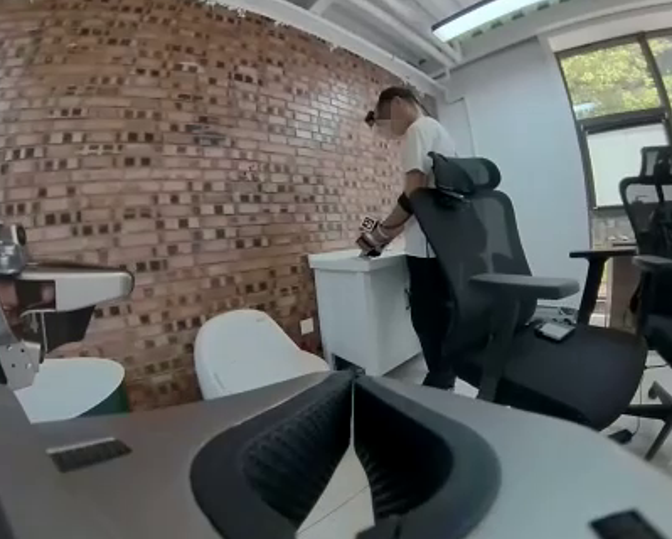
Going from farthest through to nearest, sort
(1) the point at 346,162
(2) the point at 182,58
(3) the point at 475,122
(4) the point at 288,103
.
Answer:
(3) the point at 475,122, (1) the point at 346,162, (4) the point at 288,103, (2) the point at 182,58

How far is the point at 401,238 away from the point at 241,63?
1.67 meters

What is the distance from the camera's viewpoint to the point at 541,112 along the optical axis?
1634 millimetres

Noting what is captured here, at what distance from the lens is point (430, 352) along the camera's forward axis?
3.951ft

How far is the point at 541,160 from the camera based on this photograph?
176.6 cm

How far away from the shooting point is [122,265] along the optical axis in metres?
0.97

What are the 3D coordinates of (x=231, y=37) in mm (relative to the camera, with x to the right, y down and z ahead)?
(-659, -1360, 1113)

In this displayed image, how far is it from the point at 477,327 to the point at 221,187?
1306 mm

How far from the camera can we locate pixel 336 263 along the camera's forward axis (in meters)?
1.36

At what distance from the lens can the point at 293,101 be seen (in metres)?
1.42

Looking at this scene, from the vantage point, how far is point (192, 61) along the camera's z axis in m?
1.02

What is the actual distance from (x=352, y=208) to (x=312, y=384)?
174.4cm

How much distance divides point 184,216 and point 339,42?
1761 mm

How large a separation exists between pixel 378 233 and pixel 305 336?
0.82m

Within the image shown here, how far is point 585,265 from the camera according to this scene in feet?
5.40

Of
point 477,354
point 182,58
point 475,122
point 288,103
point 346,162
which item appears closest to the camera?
point 477,354

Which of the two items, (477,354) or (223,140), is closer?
(477,354)

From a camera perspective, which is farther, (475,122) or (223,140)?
(475,122)

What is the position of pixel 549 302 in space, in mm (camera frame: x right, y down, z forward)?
(2026, 357, 1953)

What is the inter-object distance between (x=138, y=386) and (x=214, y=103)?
4.851 feet

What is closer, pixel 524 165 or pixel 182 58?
pixel 182 58

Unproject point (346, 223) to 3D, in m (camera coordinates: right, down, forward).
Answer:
(0.068, -0.323, 1.742)

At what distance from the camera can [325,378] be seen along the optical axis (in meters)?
0.11
